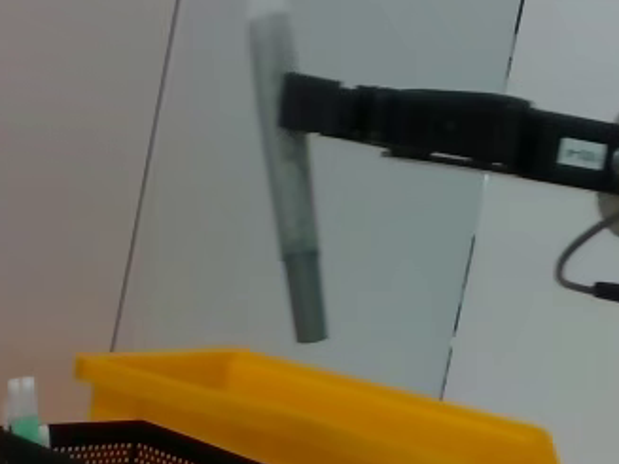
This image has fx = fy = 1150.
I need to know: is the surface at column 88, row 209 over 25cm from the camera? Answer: yes
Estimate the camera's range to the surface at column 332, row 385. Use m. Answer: Close to 0.602m.
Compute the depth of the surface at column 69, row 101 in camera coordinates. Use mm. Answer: Roughly 586mm.
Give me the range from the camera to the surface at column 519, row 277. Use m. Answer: Around 0.949m.
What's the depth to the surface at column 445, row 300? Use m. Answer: Approximately 0.954m.
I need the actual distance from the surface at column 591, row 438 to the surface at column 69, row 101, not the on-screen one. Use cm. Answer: They're about 52.4cm apart.
